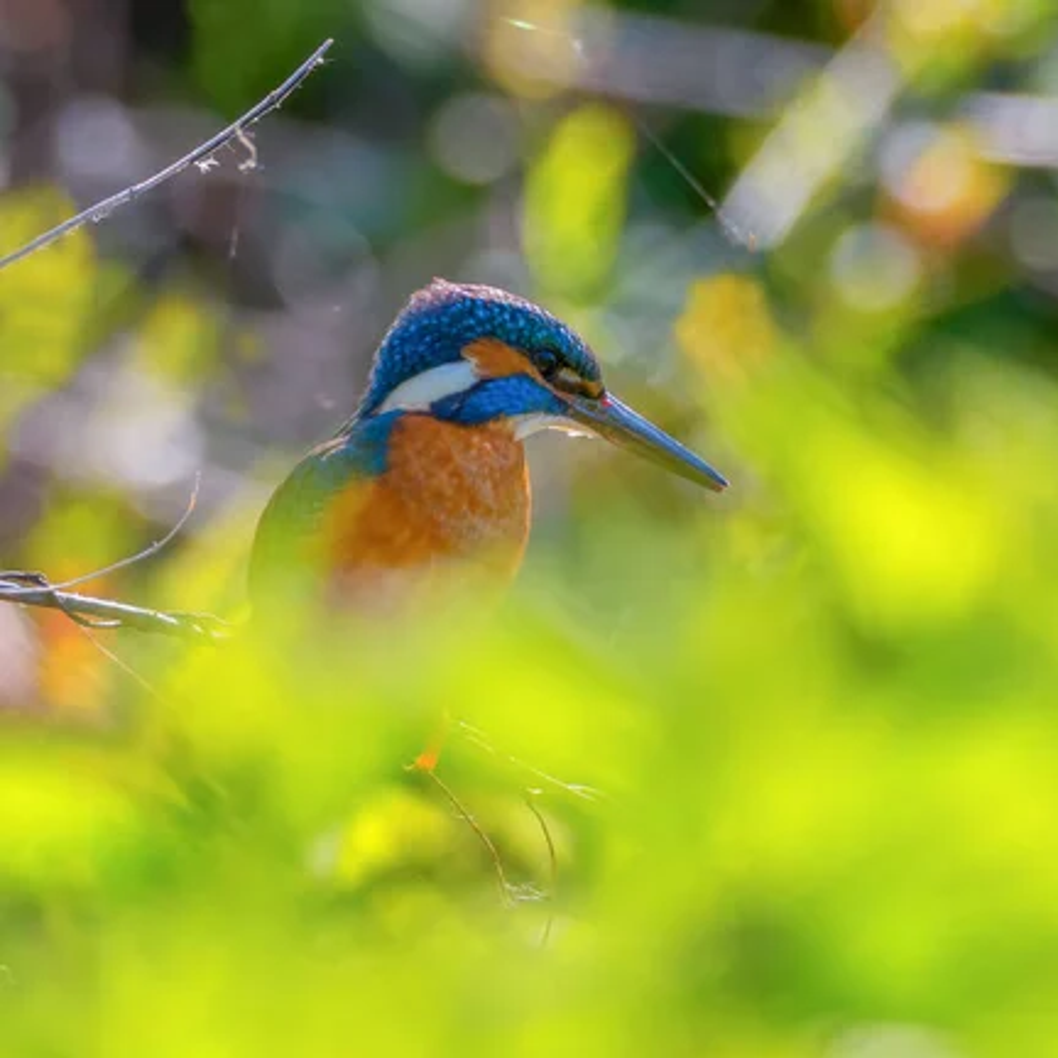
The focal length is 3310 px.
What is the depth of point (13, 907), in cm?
38.5
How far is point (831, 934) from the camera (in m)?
0.373
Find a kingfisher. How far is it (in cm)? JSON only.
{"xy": [446, 451], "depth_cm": 72.5}
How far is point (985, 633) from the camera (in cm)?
38.3
